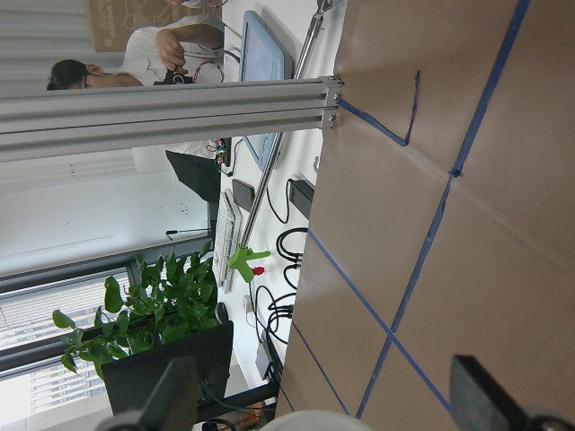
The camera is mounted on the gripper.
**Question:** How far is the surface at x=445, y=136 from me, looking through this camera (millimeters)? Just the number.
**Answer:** 419

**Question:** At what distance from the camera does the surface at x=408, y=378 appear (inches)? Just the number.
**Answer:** 21.5

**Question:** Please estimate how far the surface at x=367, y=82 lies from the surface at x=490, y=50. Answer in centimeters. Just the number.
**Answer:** 17.1

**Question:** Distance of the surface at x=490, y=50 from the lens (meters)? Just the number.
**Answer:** 0.358

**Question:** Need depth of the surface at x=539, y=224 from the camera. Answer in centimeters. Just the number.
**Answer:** 34.7

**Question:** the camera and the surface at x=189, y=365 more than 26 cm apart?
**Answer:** nope

